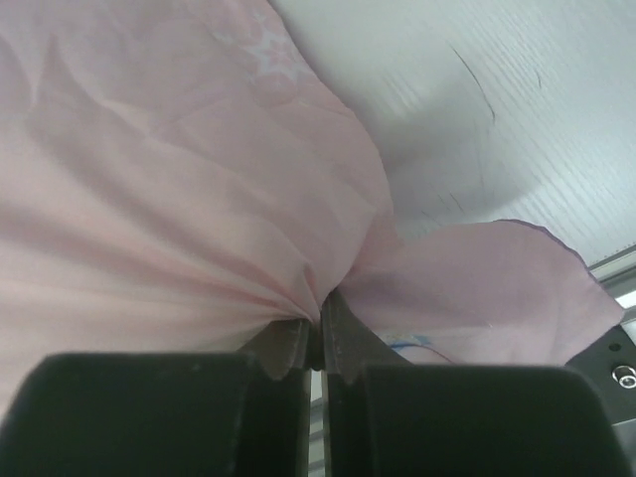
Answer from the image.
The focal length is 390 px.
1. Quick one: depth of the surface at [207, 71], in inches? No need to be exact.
8 inches
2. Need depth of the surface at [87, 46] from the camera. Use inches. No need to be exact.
9 inches
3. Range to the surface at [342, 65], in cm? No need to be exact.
24 centimetres
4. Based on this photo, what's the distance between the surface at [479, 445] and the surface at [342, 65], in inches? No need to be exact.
10 inches
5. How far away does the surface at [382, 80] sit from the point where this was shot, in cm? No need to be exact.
24 centimetres
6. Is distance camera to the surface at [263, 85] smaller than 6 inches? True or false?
false
